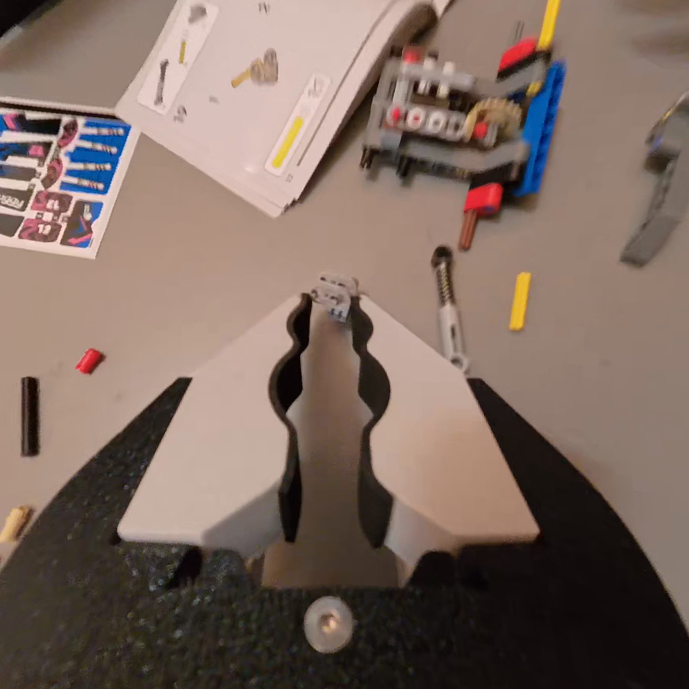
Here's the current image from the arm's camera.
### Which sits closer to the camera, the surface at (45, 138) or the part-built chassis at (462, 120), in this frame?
The part-built chassis at (462, 120).

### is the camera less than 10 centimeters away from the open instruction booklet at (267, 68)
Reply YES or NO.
NO.

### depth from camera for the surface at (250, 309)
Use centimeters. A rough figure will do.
About 17 centimeters.

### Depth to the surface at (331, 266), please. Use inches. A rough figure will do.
About 7 inches.

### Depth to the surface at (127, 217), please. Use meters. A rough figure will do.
About 0.18 meters.

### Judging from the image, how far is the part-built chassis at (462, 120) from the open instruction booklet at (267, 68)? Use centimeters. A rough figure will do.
About 9 centimeters.

